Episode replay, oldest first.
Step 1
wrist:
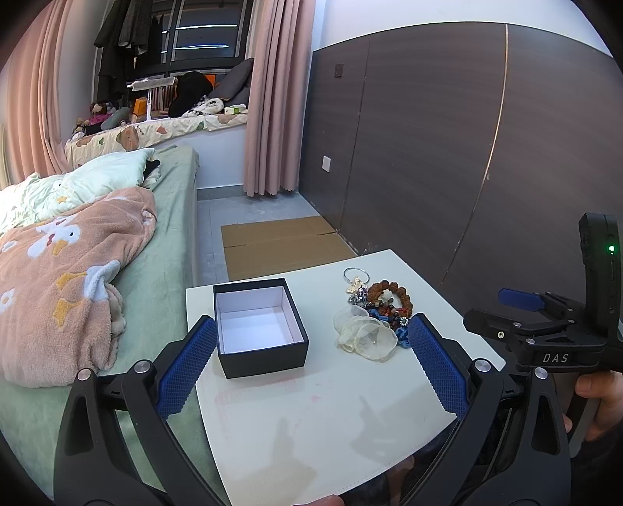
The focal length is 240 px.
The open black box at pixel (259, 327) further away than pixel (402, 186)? No
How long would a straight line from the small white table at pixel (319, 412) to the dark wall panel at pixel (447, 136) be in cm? 87.9 cm
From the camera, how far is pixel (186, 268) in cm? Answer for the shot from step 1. 49.4 cm
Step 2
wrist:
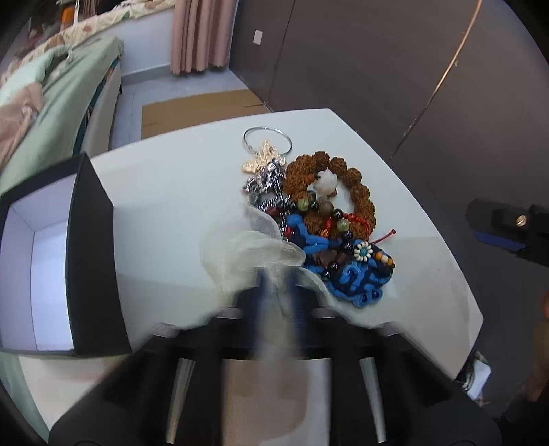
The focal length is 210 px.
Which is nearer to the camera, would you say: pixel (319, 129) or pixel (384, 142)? Pixel (319, 129)
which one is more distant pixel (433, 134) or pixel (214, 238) Pixel (433, 134)
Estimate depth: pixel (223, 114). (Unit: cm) 97.0 cm
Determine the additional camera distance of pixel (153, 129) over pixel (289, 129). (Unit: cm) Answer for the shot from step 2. 59.7 cm
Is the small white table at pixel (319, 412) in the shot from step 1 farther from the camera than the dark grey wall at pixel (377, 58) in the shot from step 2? No
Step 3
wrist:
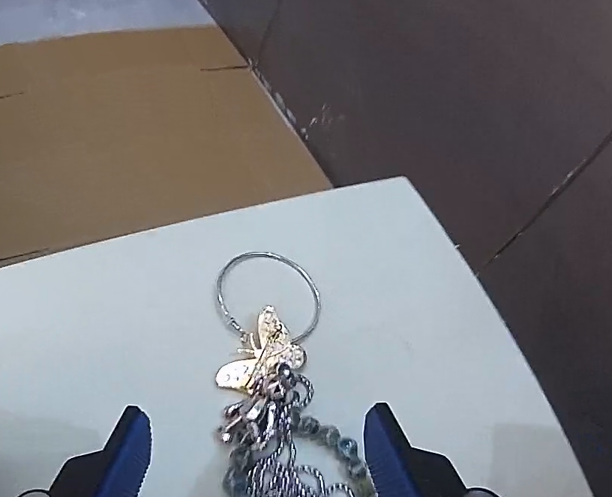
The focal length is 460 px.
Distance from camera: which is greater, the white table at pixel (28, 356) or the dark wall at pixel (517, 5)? The dark wall
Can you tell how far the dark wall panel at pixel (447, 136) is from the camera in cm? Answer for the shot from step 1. 68.2 cm
